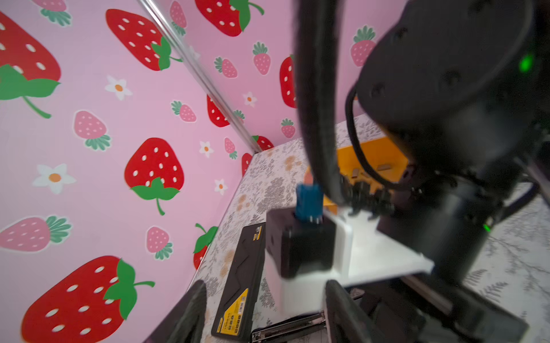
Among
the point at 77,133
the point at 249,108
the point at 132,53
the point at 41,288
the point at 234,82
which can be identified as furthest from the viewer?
the point at 249,108

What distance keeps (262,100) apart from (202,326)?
2.551ft

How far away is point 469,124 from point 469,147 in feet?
0.056

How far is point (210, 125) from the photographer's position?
0.787 meters

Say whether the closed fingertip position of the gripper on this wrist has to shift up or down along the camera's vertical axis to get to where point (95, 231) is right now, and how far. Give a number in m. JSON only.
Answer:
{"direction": "down", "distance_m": 0.065}

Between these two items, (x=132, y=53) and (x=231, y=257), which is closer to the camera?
(x=231, y=257)

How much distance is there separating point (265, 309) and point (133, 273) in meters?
0.365

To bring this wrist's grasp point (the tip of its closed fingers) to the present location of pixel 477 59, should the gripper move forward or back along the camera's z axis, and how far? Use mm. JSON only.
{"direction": "back", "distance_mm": 25}

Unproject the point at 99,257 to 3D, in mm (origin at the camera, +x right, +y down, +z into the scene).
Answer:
(-401, 174, 459)

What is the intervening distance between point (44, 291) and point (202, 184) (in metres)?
0.432

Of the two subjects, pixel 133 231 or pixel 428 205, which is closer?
pixel 428 205

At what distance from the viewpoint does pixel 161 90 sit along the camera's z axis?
2.137ft

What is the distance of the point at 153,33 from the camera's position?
0.663m

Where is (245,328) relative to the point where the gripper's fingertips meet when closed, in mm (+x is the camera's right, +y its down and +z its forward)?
(-42, 221, 280)

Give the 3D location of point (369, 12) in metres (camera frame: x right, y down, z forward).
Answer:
(0.267, -0.405, 0.498)

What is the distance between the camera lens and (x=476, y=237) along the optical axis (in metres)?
0.115

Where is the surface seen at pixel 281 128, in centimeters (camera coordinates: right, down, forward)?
(6.1, -20.9, 84.9)

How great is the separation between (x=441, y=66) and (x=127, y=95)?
2.349 ft

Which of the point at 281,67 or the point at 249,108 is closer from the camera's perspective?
the point at 281,67

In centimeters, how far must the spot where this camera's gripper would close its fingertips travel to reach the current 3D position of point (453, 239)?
11.5

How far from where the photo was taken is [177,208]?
0.623m

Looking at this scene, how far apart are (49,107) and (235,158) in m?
0.555

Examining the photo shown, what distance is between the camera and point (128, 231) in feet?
1.681

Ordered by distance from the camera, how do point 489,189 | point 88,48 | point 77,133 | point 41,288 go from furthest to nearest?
point 88,48
point 77,133
point 41,288
point 489,189

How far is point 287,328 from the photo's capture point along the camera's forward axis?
0.325 meters

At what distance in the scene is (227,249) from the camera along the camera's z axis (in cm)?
58.5

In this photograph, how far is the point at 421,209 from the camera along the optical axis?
0.402ft
